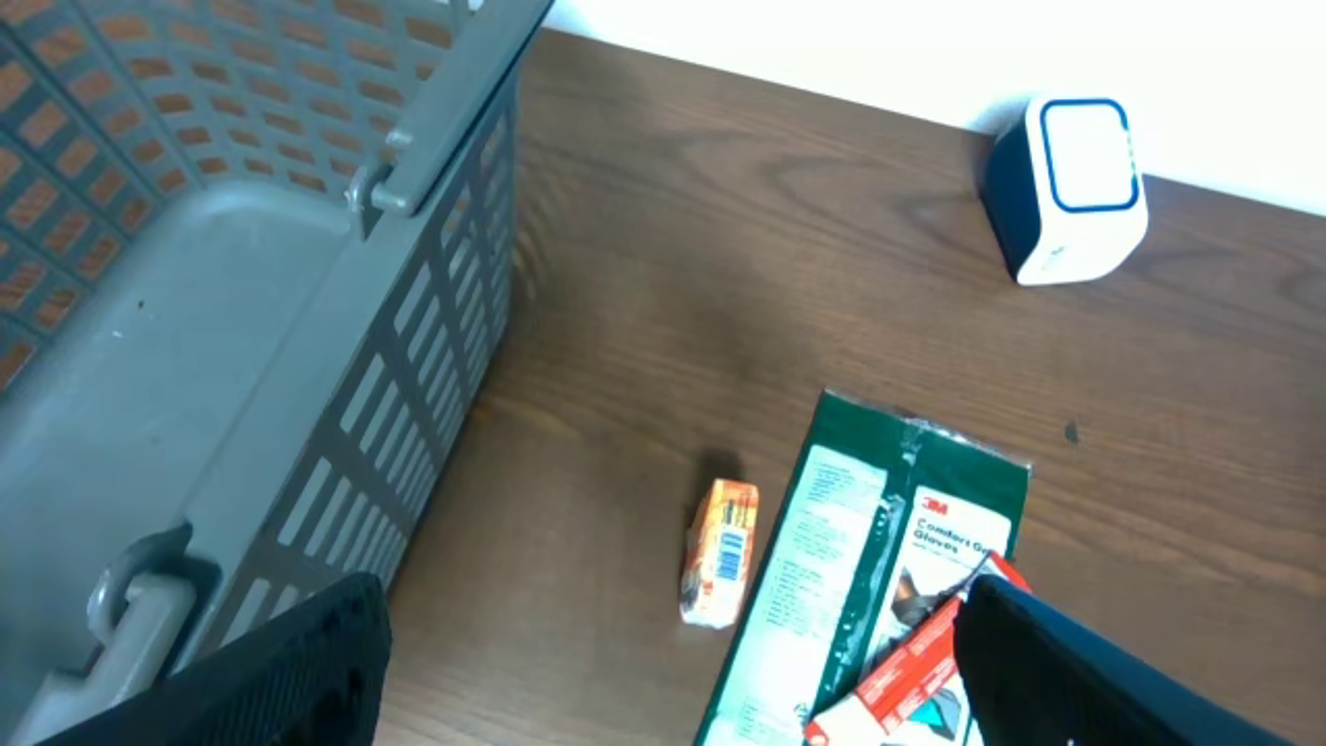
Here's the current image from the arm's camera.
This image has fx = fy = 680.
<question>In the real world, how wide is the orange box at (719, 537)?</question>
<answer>About 3.5 cm.</answer>
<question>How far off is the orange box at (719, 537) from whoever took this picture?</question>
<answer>It's 36.4 cm away.</answer>
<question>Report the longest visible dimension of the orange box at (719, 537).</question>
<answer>My estimate is 7.7 cm.</answer>
